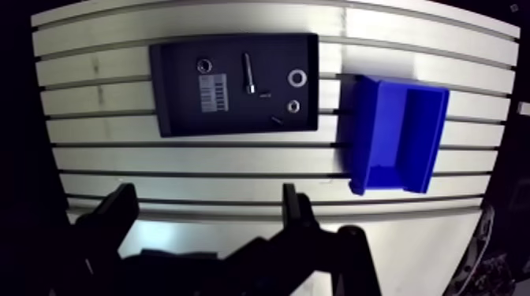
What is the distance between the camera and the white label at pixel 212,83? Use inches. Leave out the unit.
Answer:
15.1
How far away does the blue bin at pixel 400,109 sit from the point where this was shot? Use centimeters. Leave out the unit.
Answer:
40.3
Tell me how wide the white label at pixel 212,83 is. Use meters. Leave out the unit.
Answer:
0.036
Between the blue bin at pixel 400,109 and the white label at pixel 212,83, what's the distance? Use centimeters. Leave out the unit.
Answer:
26.7
